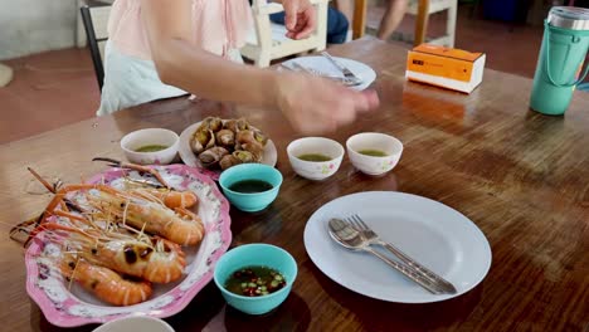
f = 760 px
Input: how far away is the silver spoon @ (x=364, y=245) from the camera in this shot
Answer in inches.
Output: 38.3 inches.
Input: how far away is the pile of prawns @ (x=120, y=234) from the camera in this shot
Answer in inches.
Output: 38.0 inches.
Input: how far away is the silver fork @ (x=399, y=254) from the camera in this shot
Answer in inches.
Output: 37.8 inches.
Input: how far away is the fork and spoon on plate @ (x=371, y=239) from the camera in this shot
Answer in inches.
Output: 38.8 inches.
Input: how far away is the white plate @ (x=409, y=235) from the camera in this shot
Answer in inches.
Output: 39.6 inches.
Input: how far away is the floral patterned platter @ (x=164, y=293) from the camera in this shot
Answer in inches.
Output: 35.1 inches.
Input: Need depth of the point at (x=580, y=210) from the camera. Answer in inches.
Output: 41.8 inches.
